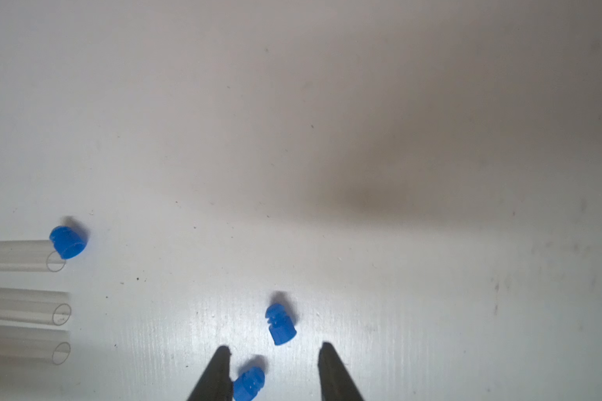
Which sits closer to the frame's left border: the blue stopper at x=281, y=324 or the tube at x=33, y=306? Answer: The tube.
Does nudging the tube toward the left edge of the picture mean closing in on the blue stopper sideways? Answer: No.
